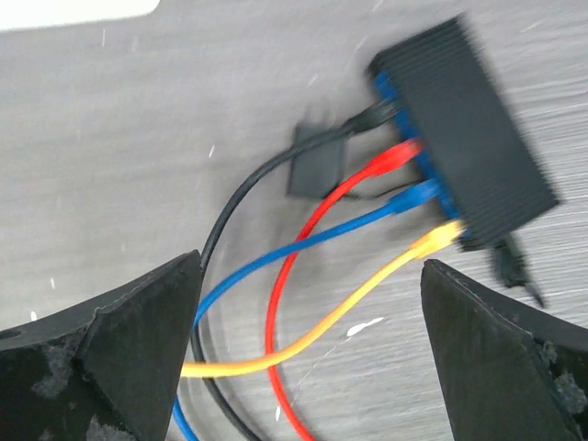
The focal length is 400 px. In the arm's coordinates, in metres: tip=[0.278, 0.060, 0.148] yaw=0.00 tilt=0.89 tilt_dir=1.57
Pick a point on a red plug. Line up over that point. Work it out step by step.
Red plug: at (402, 152)
Going straight down, the gripper lands at: (309, 249)
Offset right in the image ≈ 0.059 m
Offset up in the image ≈ 0.062 m
Image right, in the arm's axes = (cos(yaw), sin(yaw)) = (cos(0.00), sin(0.00)) = (1.000, 0.000)
Image up, in the arm's axes = (-sin(yaw), cos(yaw)) = (0.000, 1.000)
Move = offset right * image right + offset up * image up = 0.059 * (1.000, 0.000) + 0.062 * (0.000, 1.000) = (0.059, 0.062) m
Target = tip + move = (0.278, 0.060) + (0.059, 0.062) = (0.337, 0.122) m
Length of the move = sqrt(0.059^2 + 0.062^2) = 0.086 m
Lined up before the move (within 0.02 m)? 0.086 >= 0.02, so no
